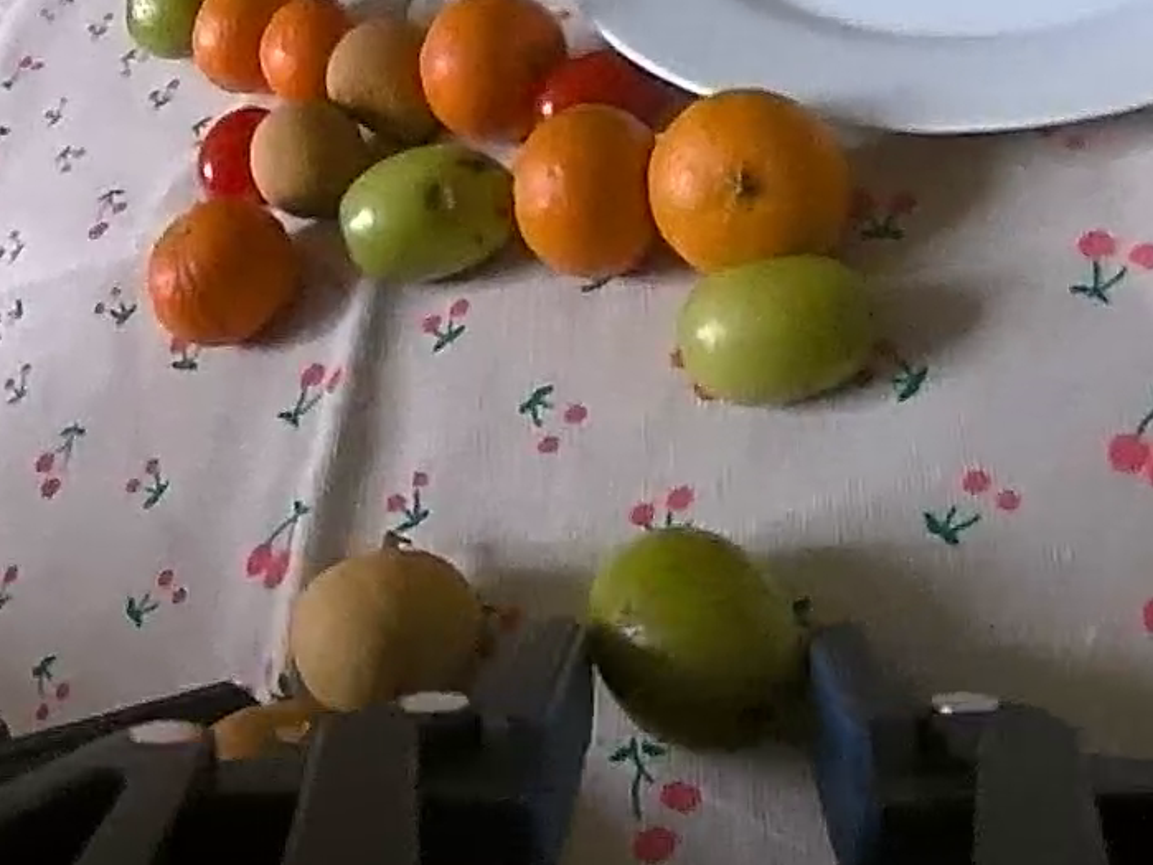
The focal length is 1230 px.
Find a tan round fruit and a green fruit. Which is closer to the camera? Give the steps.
Tan round fruit: pixel (381, 624), depth ≈ 16.4 cm
Green fruit: pixel (785, 327), depth ≈ 18.7 cm
Depths: 16.4 < 18.7
Answer: tan round fruit
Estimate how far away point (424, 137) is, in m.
0.265
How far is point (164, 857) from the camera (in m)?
0.072
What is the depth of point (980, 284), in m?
0.201
